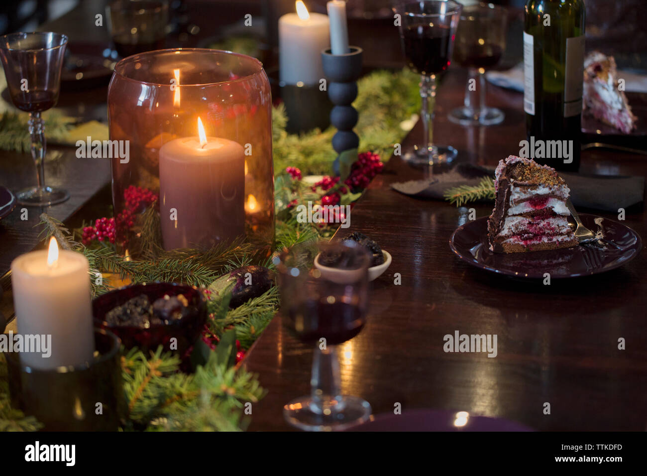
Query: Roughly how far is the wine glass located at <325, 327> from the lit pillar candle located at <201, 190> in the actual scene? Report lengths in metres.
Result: 0.34 m
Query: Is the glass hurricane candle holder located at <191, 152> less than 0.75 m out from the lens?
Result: no
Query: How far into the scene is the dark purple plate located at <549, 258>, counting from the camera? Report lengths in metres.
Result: 1.15 m
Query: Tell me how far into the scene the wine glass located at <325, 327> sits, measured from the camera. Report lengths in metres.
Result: 0.92 m
